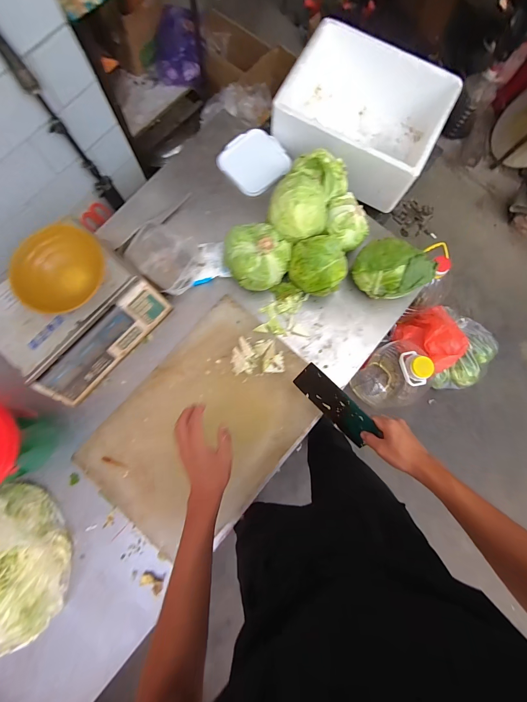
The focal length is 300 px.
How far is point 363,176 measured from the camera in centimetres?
84.1

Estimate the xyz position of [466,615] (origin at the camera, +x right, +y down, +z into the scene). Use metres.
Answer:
(0.218, 0.285, 0.319)

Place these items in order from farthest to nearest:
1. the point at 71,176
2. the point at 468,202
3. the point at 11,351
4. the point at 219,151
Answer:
the point at 468,202 > the point at 71,176 > the point at 219,151 > the point at 11,351

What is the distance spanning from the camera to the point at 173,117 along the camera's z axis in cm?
137.0

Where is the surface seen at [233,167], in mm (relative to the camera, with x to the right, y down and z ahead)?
(-87, -525, 848)

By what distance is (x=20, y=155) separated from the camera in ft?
2.717

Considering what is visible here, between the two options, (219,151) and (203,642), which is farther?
(219,151)

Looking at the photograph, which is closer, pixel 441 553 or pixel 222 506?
pixel 222 506

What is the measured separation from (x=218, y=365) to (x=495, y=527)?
0.595 metres

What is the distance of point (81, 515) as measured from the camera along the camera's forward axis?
71.7cm

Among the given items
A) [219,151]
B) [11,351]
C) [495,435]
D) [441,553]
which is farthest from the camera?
[495,435]

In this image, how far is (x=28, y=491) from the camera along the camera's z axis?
2.341ft

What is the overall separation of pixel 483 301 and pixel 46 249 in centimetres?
201.9

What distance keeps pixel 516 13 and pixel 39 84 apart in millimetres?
1715

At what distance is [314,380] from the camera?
0.650 meters

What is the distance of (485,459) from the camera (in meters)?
1.527

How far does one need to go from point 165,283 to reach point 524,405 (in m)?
1.890

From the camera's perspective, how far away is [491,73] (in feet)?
4.635

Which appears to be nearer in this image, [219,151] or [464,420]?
[219,151]

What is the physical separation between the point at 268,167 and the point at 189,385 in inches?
25.63

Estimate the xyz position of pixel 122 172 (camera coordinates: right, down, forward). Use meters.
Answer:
(-0.513, -0.649, 1.075)

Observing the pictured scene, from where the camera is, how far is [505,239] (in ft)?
5.689

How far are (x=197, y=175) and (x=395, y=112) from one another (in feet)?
2.164
